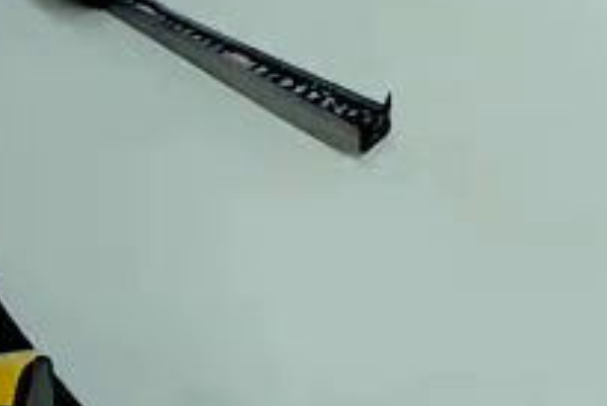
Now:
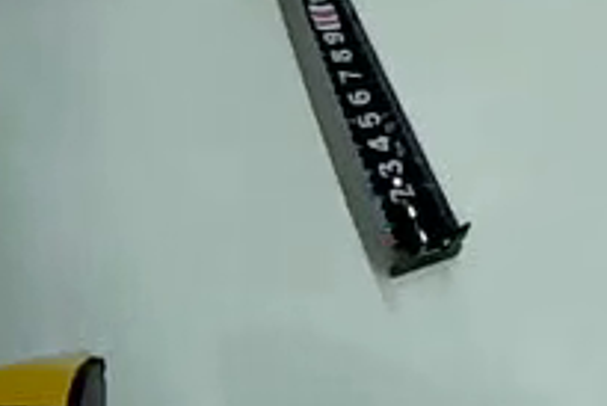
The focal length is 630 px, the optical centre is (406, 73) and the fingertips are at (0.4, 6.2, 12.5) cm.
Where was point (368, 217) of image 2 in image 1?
[326, 139]
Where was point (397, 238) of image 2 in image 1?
[356, 126]
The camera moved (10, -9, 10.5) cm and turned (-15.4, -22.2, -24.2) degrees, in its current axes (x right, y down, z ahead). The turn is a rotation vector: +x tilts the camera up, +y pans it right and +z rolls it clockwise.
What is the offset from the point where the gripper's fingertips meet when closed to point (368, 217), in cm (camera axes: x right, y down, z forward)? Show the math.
In image 1: (326, 139)
Lens distortion: small
With the camera's turn undone = (326, 139) rotated by (15.4, 22.2, 24.2) degrees = (585, -16)
Disparity in y = -16 - 217 = -233 px
Pixels from centre = -16 - 73 = -89 px
Depth = (focal length · move down - pixels from centre · move ahead) / disparity = (630 · (-9) - (-89) · 10.5) / (-233) = (-5670 - (-934.5)) / (-233) = -4735.5 / (-233) = 20.3 cm
Right of the camera ≈ -1.2 cm
Down from the camera ≈ 4.8 cm
From the fingertips = (right, down, depth) - fingertips = (-1.2, 4.8, 20.3) - (0.4, 6.2, 12.5) = (-1.6, -1.4, 7.8) cm
If I closed now, would that point be between the fingertips? no
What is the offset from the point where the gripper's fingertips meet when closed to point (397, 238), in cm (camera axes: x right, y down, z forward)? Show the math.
In image 1: (356, 126)
Lens distortion: small
With the camera's turn undone = (356, 126) rotated by (15.4, 22.2, 24.2) degrees = (620, -16)
Disparity in y = -16 - 238 = -254 px
Pixels from centre = -16 - 73 = -89 px
Depth = (focal length · move down - pixels from centre · move ahead) / disparity = (630 · (-9) - (-89) · 10.5) / (-254) = (-5670 - (-934.5)) / (-254) = -4735.5 / (-254) = 18.6 cm
Right of the camera = (x - centre x) · depth / focal length = (397 - 406) · 18.6 / 630 = -0.3 cm
Down from the camera = (y - centre y) · depth / focal length = (238 - 73) · 18.6 / 630 = 4.9 cm
From the fingertips = (right, down, depth) - fingertips = (-0.3, 4.9, 18.6) - (0.4, 6.2, 12.5) = (-0.7, -1.3, 6.1) cm
If I closed now, would that point be between the fingertips? no
